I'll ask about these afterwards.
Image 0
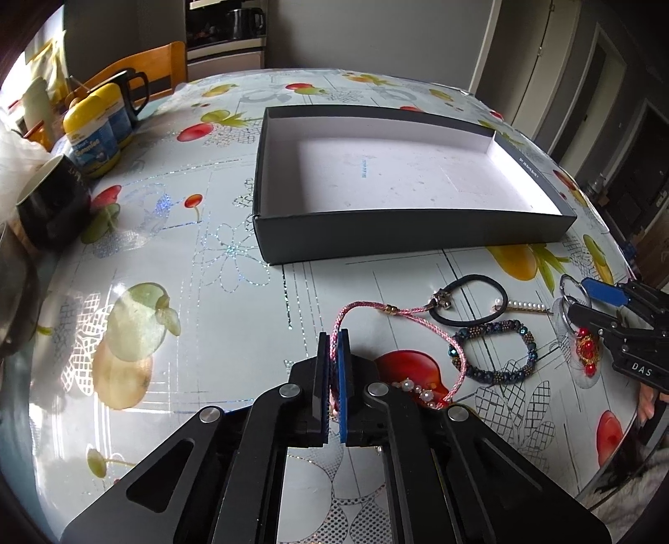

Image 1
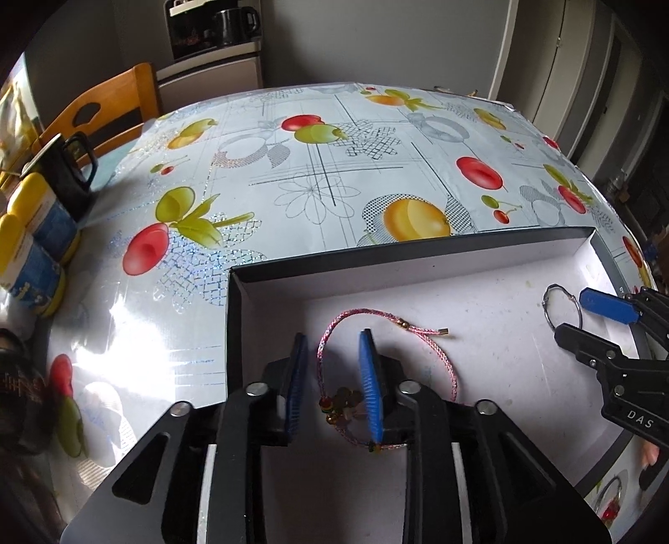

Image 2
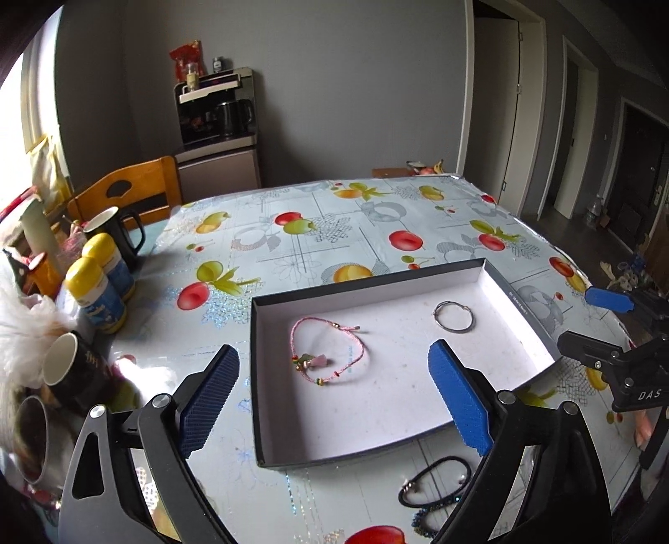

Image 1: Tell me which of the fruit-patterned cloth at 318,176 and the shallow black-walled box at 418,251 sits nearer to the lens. The shallow black-walled box.
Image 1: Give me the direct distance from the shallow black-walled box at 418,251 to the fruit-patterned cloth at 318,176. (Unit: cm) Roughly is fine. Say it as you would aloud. Thirteen centimetres.
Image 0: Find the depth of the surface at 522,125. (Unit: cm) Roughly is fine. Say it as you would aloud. One hundred fifty-six centimetres.
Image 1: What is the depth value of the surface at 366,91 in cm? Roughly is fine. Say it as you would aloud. Thirty-five centimetres.
